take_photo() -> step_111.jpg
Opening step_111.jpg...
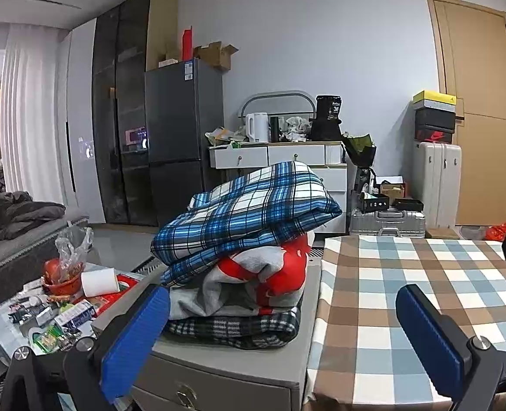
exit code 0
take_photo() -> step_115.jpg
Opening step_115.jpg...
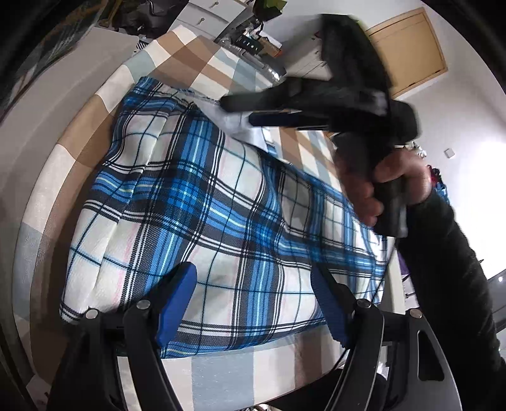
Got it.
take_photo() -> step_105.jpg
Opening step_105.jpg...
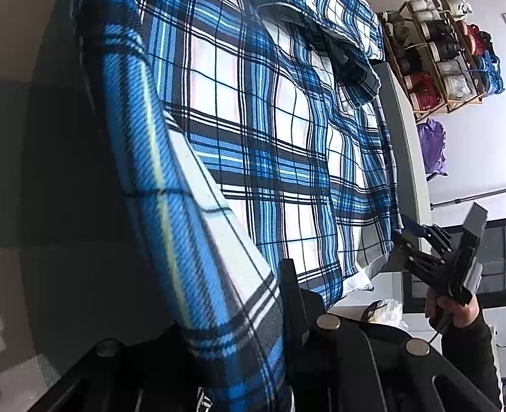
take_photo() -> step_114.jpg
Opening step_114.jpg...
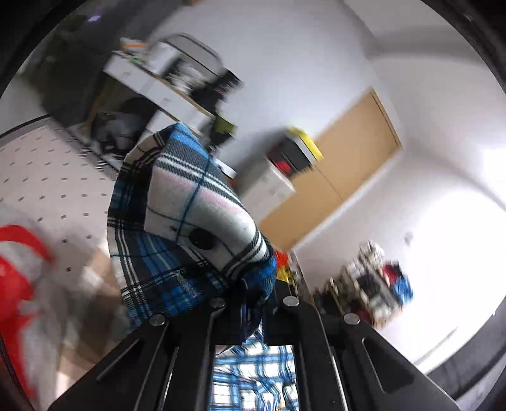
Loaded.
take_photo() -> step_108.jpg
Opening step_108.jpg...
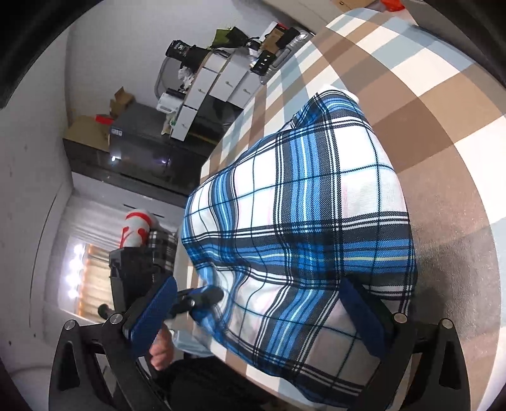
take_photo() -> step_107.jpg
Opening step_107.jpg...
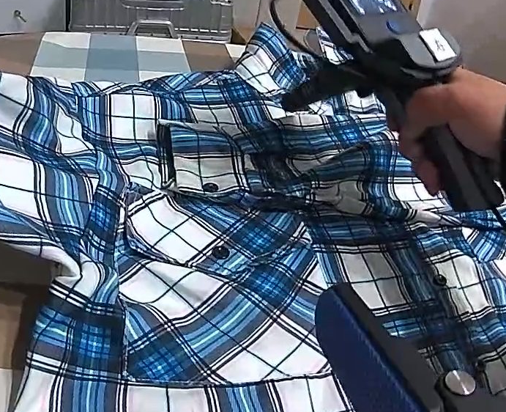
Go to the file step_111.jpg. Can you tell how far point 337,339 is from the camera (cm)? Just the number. 37
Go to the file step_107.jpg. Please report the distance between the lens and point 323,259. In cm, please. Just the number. 33
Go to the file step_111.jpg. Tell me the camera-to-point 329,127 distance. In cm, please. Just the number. 157
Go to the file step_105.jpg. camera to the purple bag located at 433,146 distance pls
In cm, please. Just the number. 114
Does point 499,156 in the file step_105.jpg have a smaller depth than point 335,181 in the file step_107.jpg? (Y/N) N
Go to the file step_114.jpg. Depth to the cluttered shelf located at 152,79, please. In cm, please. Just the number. 88
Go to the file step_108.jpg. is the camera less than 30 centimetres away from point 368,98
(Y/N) Y
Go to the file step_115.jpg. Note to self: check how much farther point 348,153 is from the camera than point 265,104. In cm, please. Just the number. 4
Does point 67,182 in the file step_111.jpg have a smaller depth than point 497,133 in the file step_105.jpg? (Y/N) N
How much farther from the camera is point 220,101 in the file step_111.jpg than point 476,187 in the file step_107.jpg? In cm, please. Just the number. 173
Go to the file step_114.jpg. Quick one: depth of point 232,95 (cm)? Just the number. 142
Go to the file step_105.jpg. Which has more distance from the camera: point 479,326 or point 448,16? point 448,16
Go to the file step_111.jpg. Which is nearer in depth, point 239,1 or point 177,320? point 177,320
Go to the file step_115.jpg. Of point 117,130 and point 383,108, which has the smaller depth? point 383,108
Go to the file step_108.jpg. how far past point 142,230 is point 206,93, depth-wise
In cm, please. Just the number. 75
